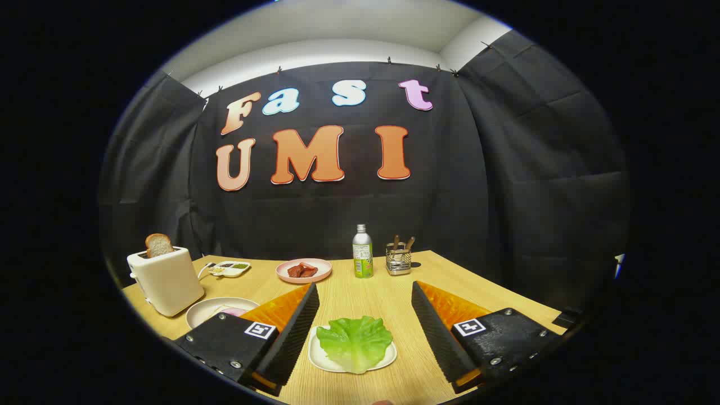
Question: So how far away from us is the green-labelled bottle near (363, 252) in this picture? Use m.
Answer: Estimated at 0.558 meters.

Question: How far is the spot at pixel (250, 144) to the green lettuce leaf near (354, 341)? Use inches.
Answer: roughly 42.8 inches

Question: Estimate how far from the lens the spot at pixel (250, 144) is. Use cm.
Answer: Approximately 81.9 centimeters.

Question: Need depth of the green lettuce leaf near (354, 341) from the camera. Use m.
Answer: Roughly 0.187 meters from the viewpoint.

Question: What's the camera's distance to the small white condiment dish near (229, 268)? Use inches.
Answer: 21.6 inches.

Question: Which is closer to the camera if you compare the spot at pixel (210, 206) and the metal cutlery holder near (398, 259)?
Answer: The metal cutlery holder near (398, 259) is closest.

